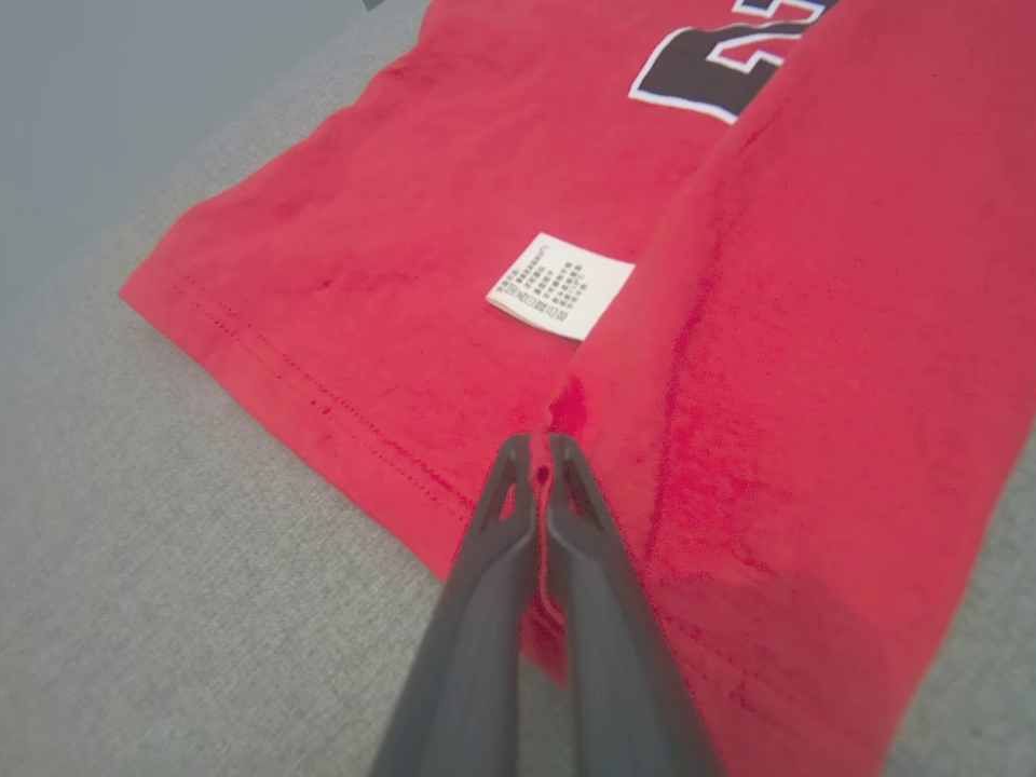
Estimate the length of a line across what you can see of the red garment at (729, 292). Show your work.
Actual size ≈ 21.5 cm
Edge pixels: (322, 124), (1032, 417)
Size in pixels = √((1032 − 322)² + (417 − 124)²) = 768 px
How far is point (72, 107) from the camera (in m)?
0.378
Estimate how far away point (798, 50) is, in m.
0.146
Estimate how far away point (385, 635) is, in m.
0.109
